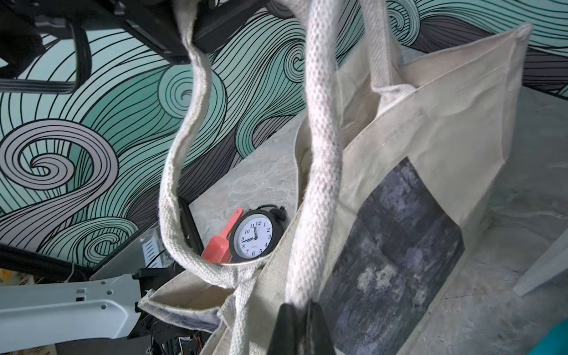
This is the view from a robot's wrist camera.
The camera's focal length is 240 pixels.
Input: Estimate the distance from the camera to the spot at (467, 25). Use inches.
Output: around 19.6 inches
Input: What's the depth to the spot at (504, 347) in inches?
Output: around 11.2 inches
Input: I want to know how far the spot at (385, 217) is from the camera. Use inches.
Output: around 8.0 inches
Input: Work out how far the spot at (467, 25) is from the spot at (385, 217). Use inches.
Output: around 21.5 inches
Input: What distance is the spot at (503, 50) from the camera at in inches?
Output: around 7.3 inches
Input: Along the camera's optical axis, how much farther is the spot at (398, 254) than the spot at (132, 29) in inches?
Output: around 3.4 inches
